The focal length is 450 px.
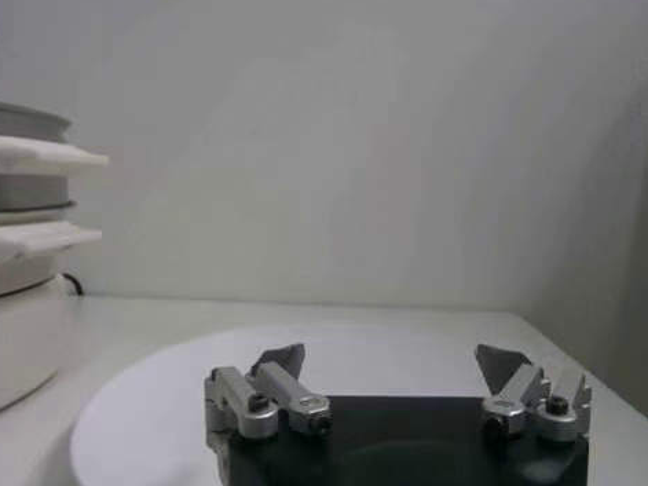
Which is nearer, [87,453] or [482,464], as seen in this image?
[482,464]

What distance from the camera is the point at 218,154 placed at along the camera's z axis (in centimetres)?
64.7

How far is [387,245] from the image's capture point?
0.65 metres

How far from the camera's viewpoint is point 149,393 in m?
0.34

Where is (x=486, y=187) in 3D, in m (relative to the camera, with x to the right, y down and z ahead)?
(0.236, -0.080, 0.634)

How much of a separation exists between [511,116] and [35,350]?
0.61m

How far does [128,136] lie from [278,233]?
0.24m

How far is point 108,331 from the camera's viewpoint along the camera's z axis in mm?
538

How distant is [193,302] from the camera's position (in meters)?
0.66

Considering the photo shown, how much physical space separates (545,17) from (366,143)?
303 mm

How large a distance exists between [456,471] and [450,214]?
553 millimetres

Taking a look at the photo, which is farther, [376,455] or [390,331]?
[390,331]

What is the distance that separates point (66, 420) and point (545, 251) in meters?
0.61

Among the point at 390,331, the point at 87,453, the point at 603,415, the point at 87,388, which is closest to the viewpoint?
the point at 87,453

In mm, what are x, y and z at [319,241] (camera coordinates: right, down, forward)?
(-4, -2, 656)

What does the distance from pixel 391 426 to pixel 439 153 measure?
540 mm

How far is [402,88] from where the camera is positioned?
0.62 meters

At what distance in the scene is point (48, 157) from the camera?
319mm

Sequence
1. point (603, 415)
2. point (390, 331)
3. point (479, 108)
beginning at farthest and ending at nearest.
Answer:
point (479, 108)
point (390, 331)
point (603, 415)

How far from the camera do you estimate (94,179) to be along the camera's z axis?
2.167 feet

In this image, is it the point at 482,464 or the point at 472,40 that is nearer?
the point at 482,464

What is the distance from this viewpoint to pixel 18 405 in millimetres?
369

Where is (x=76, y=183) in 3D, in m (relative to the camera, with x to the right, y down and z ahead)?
(-0.342, -0.082, 0.663)
